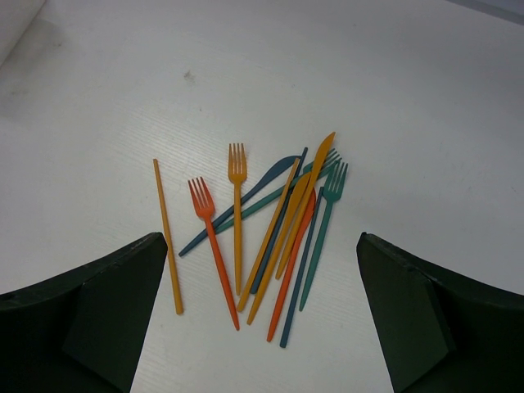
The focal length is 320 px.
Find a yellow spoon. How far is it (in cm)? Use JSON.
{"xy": [297, 194], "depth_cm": 38.0}
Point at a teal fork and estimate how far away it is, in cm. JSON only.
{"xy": [333, 187], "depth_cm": 38.7}
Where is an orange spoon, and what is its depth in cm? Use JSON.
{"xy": [309, 209], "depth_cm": 38.1}
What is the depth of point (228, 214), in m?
0.381
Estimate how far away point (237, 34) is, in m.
0.445
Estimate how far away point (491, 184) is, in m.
0.388
